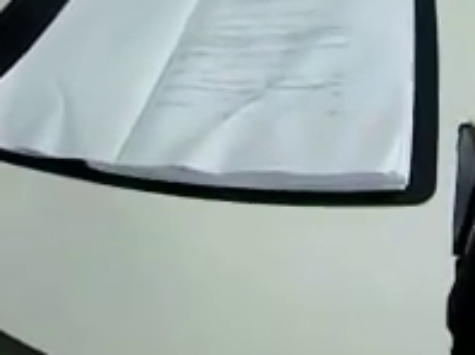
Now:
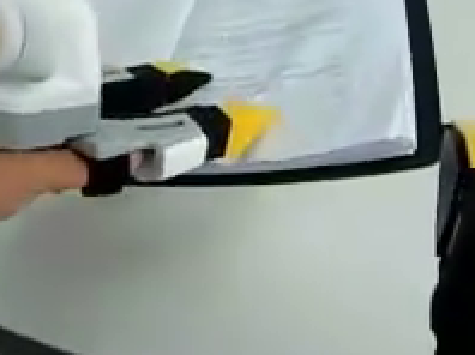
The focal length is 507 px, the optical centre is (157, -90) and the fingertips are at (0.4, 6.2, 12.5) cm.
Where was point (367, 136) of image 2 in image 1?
[360, 166]
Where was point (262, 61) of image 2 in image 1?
[262, 67]
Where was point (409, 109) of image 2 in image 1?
[405, 140]
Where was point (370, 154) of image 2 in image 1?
[361, 185]
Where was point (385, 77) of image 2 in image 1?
[384, 103]
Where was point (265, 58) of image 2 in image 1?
[265, 65]
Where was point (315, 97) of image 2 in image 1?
[311, 114]
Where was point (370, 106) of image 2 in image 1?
[366, 132]
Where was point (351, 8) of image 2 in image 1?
[357, 23]
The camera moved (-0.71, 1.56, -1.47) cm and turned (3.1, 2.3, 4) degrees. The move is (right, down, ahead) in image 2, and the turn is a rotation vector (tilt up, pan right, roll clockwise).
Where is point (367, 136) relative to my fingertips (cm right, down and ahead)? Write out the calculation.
Same point in image 1: (360, 166)
Lens distortion: too large to triangulate
Estimated depth ≈ 24.0 cm
Right of the camera ≈ 11.5 cm
Down from the camera ≈ 12.3 cm
Offset = (right, down, depth) - fingertips = (11.5, 12.3, 24.0) - (0.4, 6.2, 12.5) = (11.1, 6.1, 11.5) cm
Between the fingers? no
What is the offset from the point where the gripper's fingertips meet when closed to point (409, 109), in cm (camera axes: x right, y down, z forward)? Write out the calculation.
Same point in image 1: (405, 140)
Lens distortion: too large to triangulate
Estimated depth ≈ 24.3 cm
Right of the camera ≈ 14.0 cm
Down from the camera ≈ 11.1 cm
Offset = (right, down, depth) - fingertips = (14.0, 11.1, 24.3) - (0.4, 6.2, 12.5) = (13.6, 4.9, 11.8) cm
Between the fingers? no
